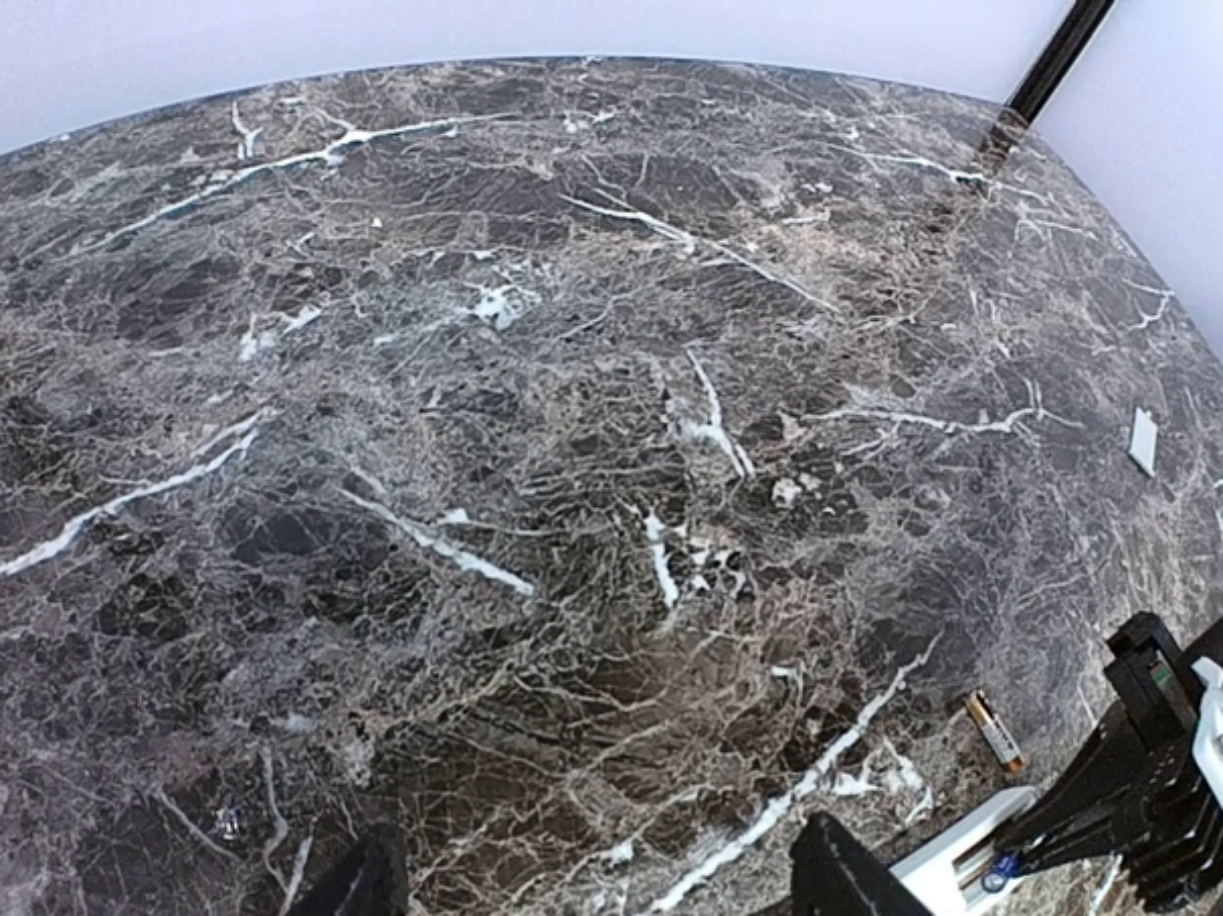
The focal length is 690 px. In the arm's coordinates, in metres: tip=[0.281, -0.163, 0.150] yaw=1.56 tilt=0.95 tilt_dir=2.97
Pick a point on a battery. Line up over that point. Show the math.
Battery: at (983, 716)
Spot straight below the gripper: (511, 848)
Error right in the picture: about 0.205 m
Error up in the picture: about 0.039 m
Picture right, in the arm's axes = (cos(yaw), sin(yaw)) = (cos(1.56), sin(1.56)) = (0.011, 1.000)
Picture up, in the arm's axes = (-sin(yaw), cos(yaw)) = (-1.000, 0.011)
Move = error right * picture right + error up * picture up = 0.205 * (0.011, 1.000) + 0.039 * (-1.000, 0.011) = (-0.037, 0.205) m
Target = tip + move = (0.281, -0.163) + (-0.037, 0.205) = (0.244, 0.042) m
Length of the move = sqrt((-0.037)^2 + 0.205^2) = 0.208 m
Lined up before the move (within 0.02 m)? 0.208 >= 0.02, so no
